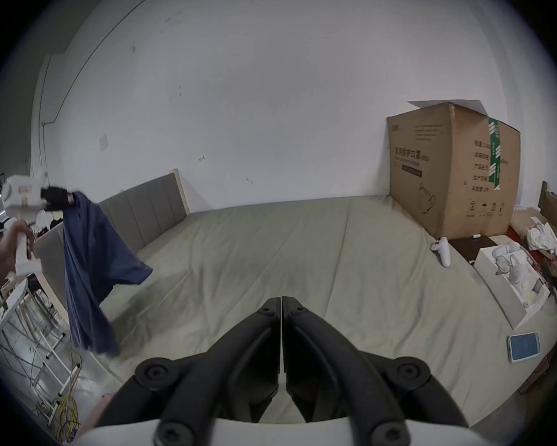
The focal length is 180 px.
I'd like to know how much farther pixel (x=139, y=154) is than pixel (x=190, y=322) from where the camera is. Report lengths in metres.
~0.865 m

Which one is more distant from the lens: pixel (x=163, y=117) or pixel (x=144, y=251)?
Pixel (x=163, y=117)

What distance is pixel (x=306, y=315) from the camera at (metres)?
~0.084 m

Pixel (x=429, y=277) is how far from the camera (metres)?
~0.359 m

If I'm looking through this camera, how far away is pixel (x=416, y=156) (metres)?
~0.608 m

Pixel (x=163, y=117) and pixel (x=416, y=156): distance (metres)?
~1.685 m

What's the spatial distance between pixel (x=306, y=315) and pixel (x=429, y=277) (metres)?
~0.498 m

